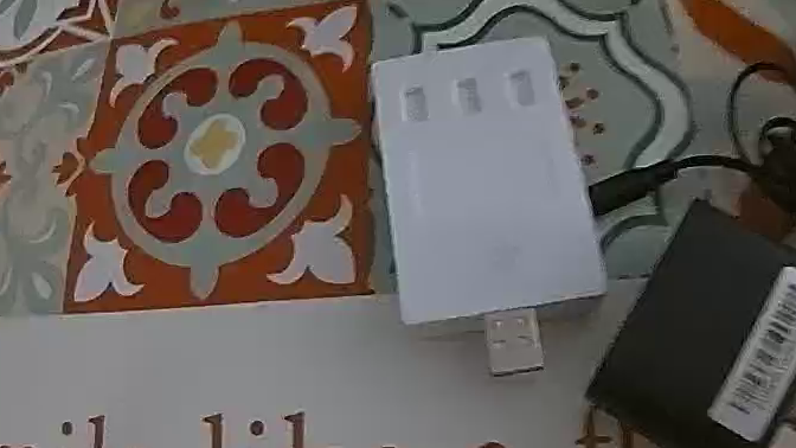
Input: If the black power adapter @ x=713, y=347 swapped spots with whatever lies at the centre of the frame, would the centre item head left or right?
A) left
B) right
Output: B
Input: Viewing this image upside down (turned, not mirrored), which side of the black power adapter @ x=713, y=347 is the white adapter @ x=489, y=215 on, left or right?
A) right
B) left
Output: A
